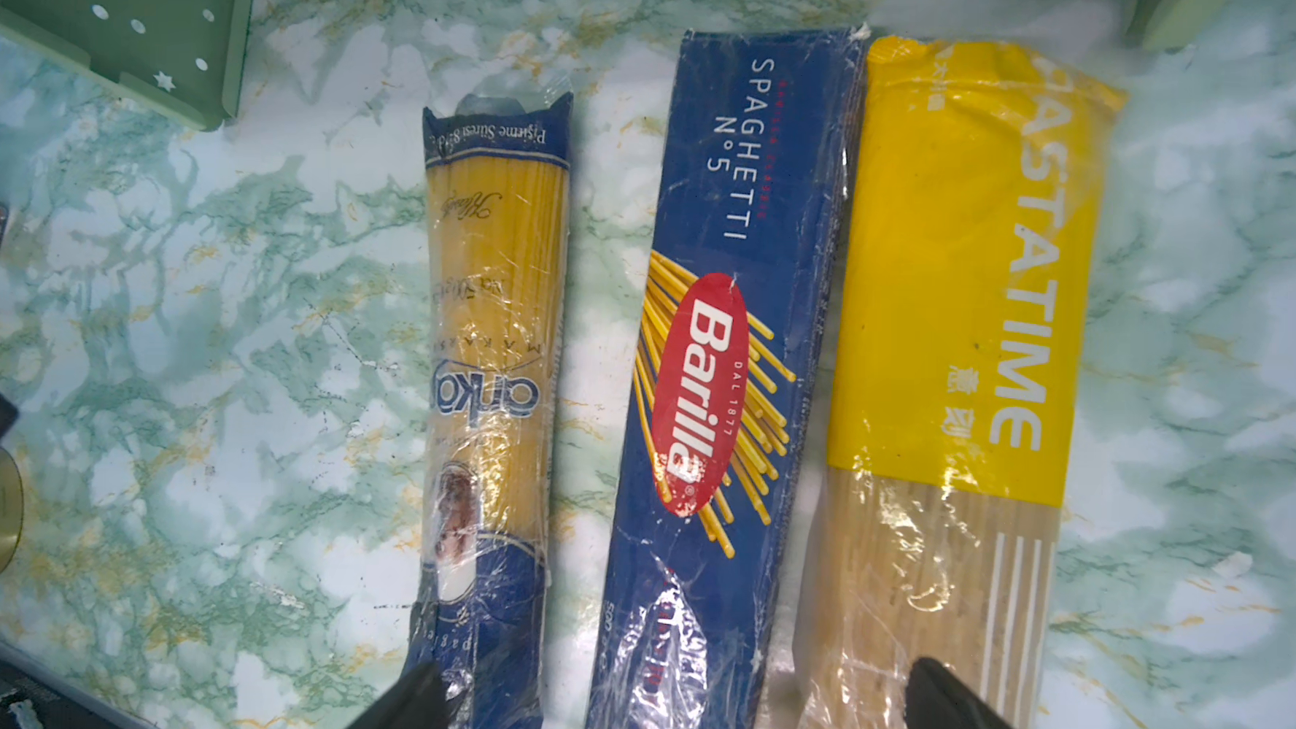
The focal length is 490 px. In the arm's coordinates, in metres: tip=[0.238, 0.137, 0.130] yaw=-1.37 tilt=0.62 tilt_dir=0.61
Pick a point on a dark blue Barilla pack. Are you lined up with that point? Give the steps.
Dark blue Barilla pack: at (768, 95)
Where the gripper would land if lowered vertically: (732, 583)
Error right in the image ≈ 0.016 m
Error up in the image ≈ 0.168 m
Image right, in the arm's axes = (cos(yaw), sin(yaw)) = (cos(-1.37), sin(-1.37)) = (0.199, -0.980)
Image up, in the arm's axes = (-sin(yaw), cos(yaw)) = (0.980, 0.199)
Move = error right * image right + error up * image up = 0.016 * (0.199, -0.980) + 0.168 * (0.980, 0.199) = (0.168, 0.018) m
Goal = tip + move = (0.238, 0.137) + (0.168, 0.018) = (0.406, 0.155) m
Distance to move = sqrt(0.168^2 + 0.018^2) = 0.169 m
Lined up (within 0.02 m)? 0.169 >= 0.02, so no
